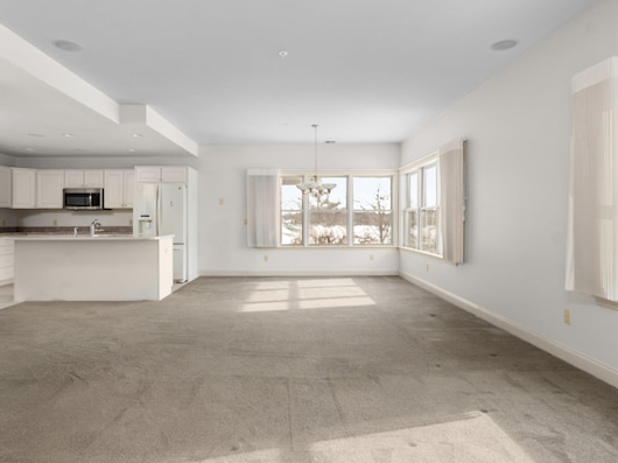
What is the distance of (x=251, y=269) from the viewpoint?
8.25m

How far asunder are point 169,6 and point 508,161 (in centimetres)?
349

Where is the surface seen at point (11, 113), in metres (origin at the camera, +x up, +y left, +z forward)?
(1.48, 3.74, 4.84)

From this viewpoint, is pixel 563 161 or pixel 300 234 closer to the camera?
pixel 563 161

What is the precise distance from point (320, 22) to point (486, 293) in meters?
3.45

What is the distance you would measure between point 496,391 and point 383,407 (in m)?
0.85

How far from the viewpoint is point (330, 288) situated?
22.3 ft

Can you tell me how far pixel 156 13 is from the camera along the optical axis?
9.72 ft

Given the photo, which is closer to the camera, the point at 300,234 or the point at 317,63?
the point at 317,63

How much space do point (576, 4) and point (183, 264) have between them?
6736 millimetres

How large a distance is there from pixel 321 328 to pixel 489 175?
259cm

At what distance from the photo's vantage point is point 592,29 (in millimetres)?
2914

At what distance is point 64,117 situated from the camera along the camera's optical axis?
4.99 m

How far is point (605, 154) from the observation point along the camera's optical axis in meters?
2.68

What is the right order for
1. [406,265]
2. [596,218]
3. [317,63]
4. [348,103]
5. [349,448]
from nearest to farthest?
1. [349,448]
2. [596,218]
3. [317,63]
4. [348,103]
5. [406,265]

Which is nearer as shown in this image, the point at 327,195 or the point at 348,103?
the point at 348,103

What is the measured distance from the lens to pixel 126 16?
119 inches

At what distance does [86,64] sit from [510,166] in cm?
449

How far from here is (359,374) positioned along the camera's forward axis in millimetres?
3022

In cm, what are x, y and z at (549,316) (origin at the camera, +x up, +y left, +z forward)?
(-75, -212, 350)

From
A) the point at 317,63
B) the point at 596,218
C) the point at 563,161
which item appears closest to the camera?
the point at 596,218

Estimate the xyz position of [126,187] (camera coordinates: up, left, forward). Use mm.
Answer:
(905, 3703, 7895)

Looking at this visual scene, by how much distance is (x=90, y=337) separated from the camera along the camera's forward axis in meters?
3.99
